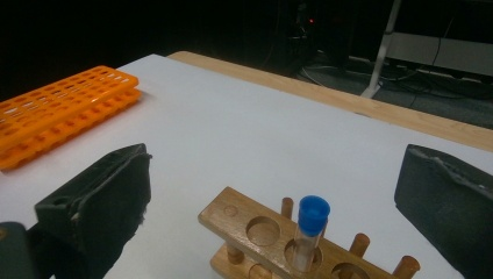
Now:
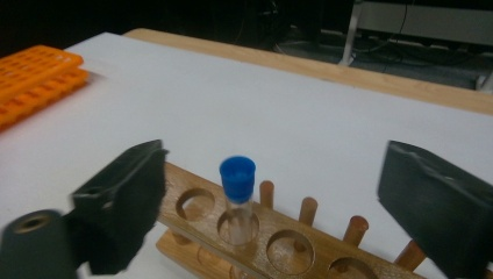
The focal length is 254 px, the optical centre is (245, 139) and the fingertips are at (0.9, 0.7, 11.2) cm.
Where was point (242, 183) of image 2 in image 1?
[319, 221]
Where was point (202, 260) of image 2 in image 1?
out of view
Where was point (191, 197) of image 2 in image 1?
[256, 223]
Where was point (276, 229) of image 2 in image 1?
[338, 261]
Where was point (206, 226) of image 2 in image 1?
[275, 252]
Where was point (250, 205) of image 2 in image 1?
[318, 238]
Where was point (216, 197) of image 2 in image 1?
[282, 226]
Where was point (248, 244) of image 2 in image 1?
[312, 272]
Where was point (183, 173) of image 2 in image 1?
[249, 201]
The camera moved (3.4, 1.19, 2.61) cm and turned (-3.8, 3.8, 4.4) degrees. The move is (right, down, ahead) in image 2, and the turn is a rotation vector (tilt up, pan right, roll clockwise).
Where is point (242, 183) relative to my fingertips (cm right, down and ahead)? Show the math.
Match in image 1: (319, 221)
Lens distortion: small
Without the rotation = (319, 221) rotated by (3.8, -3.8, -4.4) degrees = (305, 196)
Shift in x = 305 - 242 = 63 px
Pixels from centre = 305 - 245 = 60 px
Depth = (focal length * move right - pixels from centre * move ahead) / shift = (254 * 3.4 - 60 * 2.61) / 63 = (863.6 - 156.6) / 63 = 707 / 63 = 11.2 cm
Right of the camera = (x - centre x) * depth / focal length = (242 - 245) * 11.2 / 254 = -0.1 cm
Down from the camera = (y - centre y) * depth / focal length = (183 - 139) * 11.2 / 254 = 1.9 cm
From the fingertips = (right, down, depth) - fingertips = (-0.1, 1.9, 11.2) - (0.9, 0.7, 11.2) = (-1.0, 1.2, 0.0) cm
Between the fingers? maybe
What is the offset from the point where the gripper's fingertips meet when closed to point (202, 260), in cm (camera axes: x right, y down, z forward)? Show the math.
Match in image 1: out of view, so can't triangulate
Depth ~ 19.3 cm
Right of the camera ~ -3.3 cm
Down from the camera ~ 9.4 cm
From the fingertips = (right, down, depth) - fingertips = (-3.3, 9.4, 19.3) - (0.9, 0.7, 11.2) = (-4.2, 8.7, 8.1) cm
Between the fingers? no
